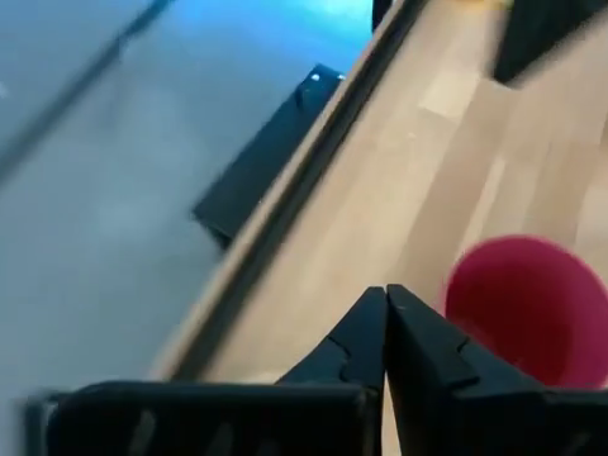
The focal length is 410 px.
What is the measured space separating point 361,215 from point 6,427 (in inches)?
48.26

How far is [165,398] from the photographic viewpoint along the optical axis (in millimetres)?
35

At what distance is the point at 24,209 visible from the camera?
4.594 feet

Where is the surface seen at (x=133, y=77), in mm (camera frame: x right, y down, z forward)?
(-642, -570, 1629)

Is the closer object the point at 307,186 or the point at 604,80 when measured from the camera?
the point at 307,186

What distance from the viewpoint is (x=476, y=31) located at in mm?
472

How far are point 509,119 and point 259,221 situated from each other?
280 mm

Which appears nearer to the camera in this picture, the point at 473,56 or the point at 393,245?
the point at 393,245

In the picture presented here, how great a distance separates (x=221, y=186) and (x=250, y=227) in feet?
1.51

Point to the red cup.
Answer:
[532,310]

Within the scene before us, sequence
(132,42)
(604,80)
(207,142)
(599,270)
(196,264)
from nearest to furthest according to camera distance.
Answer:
(599,270)
(604,80)
(196,264)
(207,142)
(132,42)

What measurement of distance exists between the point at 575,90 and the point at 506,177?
15.5 cm

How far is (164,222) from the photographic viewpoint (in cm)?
134.8

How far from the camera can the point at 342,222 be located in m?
0.37

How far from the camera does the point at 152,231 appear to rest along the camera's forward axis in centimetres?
133.7

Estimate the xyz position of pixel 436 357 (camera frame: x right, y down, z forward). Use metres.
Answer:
(0.021, 0.021, 0.064)

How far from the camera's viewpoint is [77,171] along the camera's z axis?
145.3 centimetres

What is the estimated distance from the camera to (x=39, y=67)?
1677 mm
